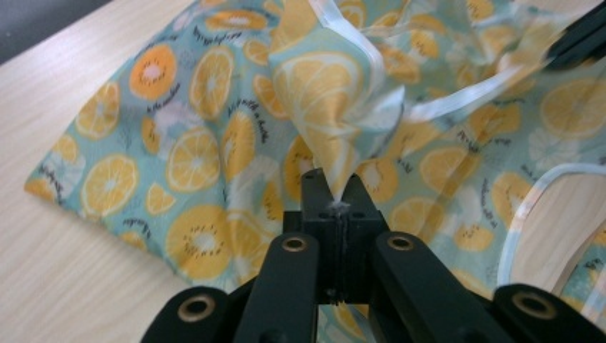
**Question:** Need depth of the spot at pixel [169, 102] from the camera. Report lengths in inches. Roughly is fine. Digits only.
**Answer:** 10

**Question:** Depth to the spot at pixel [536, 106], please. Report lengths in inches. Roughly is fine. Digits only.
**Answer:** 10

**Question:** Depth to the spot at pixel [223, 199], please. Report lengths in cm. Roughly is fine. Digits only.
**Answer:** 23

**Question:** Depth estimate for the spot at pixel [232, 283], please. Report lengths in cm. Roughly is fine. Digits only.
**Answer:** 20

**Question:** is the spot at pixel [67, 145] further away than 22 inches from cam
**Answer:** No

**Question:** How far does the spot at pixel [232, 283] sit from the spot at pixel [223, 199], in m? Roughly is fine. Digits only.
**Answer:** 0.06

